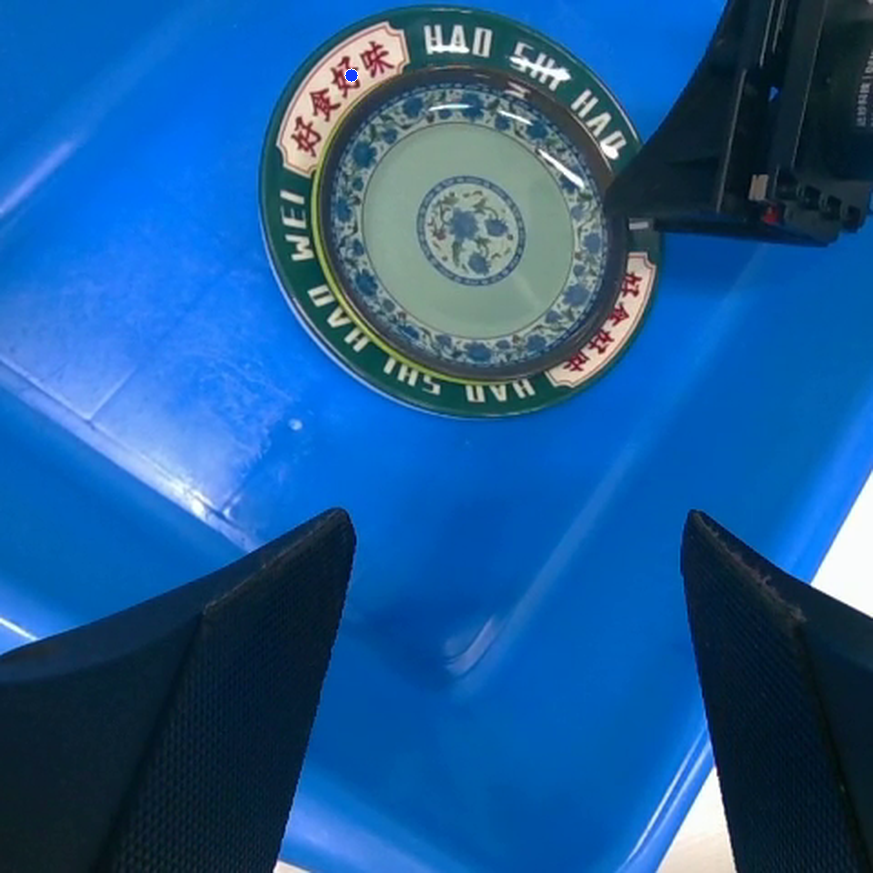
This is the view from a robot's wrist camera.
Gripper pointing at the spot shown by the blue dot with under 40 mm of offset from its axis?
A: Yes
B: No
B

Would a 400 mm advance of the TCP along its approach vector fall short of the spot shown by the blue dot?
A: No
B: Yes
A

